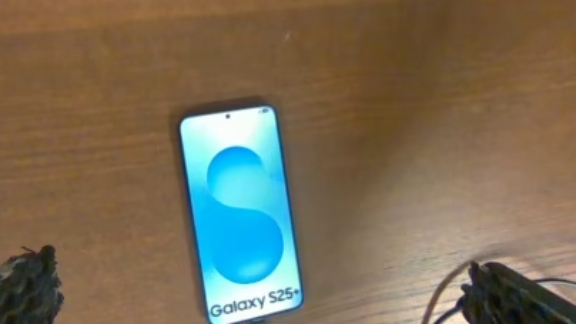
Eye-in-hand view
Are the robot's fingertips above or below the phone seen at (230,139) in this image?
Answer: below
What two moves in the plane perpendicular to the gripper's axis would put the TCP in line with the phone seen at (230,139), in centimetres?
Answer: 2.9 to the left and 9.2 down
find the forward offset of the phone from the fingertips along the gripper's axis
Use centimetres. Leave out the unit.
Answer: 23.1
